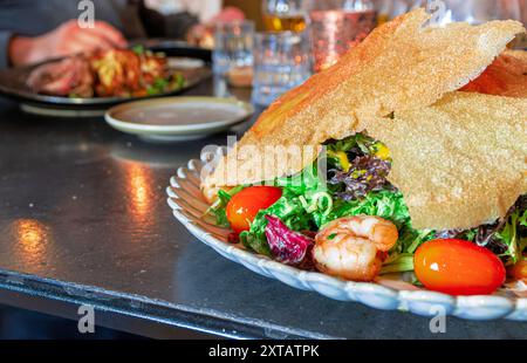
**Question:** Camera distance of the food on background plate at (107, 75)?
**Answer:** 1.043 m.

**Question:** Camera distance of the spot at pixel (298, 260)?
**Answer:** 0.565 m.

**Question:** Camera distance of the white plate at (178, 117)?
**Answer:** 0.909 m.

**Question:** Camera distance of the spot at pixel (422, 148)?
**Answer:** 0.563 m.

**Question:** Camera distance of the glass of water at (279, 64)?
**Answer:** 1.034 m.

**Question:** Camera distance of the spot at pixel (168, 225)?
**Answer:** 0.668 m.

